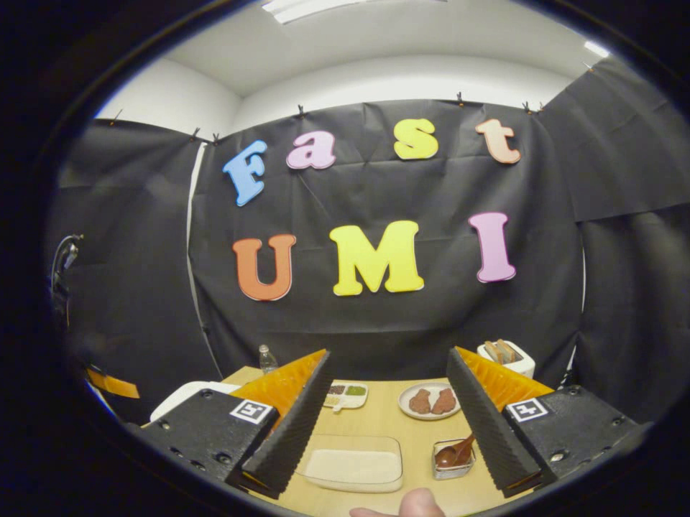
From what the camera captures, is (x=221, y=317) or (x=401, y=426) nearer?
(x=401, y=426)

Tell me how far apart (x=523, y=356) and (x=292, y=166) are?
48.38 inches

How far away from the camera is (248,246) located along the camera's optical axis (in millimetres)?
1005

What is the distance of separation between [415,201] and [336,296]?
0.550 metres

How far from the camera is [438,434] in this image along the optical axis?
1.272 feet

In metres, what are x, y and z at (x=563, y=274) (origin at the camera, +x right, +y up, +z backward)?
(0.932, -0.076, -0.660)

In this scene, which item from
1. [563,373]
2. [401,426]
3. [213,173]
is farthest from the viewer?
[213,173]

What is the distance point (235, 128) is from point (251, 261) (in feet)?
4.074

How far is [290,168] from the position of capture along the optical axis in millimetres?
1001

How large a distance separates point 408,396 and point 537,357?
2.114 ft

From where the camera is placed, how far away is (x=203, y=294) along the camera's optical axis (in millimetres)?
1022

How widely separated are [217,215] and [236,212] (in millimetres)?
131

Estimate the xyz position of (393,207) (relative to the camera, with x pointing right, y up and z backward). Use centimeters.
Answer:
(19.4, 23.7, -91.1)

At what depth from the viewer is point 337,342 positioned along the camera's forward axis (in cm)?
90.2

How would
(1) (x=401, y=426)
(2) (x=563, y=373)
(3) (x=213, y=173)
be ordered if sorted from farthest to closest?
(3) (x=213, y=173) > (2) (x=563, y=373) > (1) (x=401, y=426)

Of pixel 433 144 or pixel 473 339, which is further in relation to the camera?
pixel 433 144

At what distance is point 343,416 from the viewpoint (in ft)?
1.802

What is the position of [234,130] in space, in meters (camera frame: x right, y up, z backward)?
(-0.885, 1.073, -1.327)

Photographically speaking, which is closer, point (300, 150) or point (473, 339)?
point (473, 339)

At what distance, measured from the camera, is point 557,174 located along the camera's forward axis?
0.688m

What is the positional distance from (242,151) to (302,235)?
666mm

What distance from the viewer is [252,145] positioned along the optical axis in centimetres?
102.8

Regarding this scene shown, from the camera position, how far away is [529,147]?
736 mm
